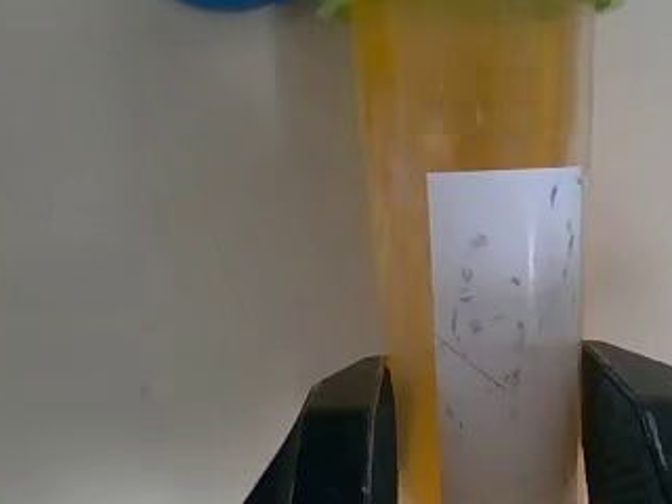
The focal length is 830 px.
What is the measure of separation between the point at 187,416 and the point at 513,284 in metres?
0.057

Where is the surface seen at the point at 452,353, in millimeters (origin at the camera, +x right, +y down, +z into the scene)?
(12, 11, 87)

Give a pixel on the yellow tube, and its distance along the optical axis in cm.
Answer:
[477, 326], 8.6 cm

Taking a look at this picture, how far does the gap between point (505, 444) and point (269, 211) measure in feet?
0.150

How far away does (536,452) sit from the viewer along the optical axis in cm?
8.9

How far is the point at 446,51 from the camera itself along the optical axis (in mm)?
83

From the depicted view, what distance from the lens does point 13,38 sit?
0.116 m

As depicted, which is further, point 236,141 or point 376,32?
point 236,141

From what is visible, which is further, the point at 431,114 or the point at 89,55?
the point at 89,55

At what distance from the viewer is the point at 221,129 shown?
0.114 meters

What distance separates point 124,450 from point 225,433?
15mm

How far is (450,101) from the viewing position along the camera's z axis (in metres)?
0.084

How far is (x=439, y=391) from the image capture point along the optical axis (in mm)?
89

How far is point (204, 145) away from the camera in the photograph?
11.4cm

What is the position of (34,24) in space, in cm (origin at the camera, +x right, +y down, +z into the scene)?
(-4.0, -3.0, 11.5)

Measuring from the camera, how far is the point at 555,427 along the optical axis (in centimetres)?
8.9

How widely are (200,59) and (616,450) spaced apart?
7.2cm
